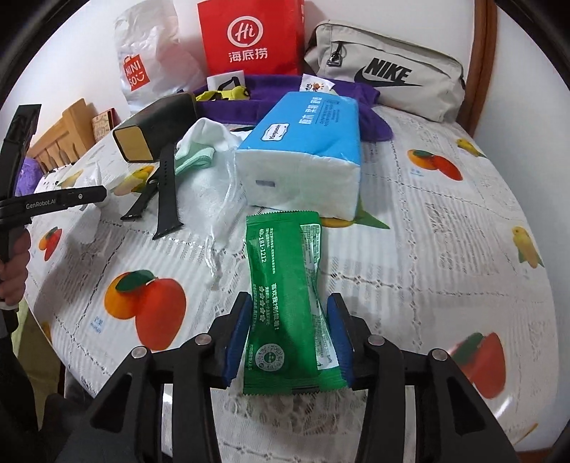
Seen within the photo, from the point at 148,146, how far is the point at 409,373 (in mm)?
331

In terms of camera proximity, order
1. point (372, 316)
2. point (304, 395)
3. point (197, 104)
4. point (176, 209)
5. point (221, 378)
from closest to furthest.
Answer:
point (221, 378) < point (304, 395) < point (372, 316) < point (176, 209) < point (197, 104)

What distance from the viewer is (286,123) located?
0.509 ft

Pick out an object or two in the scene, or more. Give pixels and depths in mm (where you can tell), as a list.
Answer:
- crumpled clear plastic bag [224, 214]
- green packet [289, 303]: 122 mm

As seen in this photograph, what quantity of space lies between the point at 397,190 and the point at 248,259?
0.155 meters

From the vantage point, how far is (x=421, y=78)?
11.34 inches

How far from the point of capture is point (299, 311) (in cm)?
11.9

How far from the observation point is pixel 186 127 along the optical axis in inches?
11.06

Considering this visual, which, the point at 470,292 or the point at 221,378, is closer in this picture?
the point at 221,378

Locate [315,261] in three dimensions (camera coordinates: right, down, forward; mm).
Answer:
(17, 13, 142)

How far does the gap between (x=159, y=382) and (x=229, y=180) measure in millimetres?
168

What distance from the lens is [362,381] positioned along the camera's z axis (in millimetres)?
62

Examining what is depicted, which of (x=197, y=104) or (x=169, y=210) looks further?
(x=197, y=104)

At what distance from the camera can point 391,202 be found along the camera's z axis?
0.182 meters

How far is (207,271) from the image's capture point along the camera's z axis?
0.476 ft

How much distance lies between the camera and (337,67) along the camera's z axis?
1.103 feet

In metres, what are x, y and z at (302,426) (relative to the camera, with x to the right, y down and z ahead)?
(0.007, 0.097, 0.085)

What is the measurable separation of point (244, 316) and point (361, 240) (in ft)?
0.335
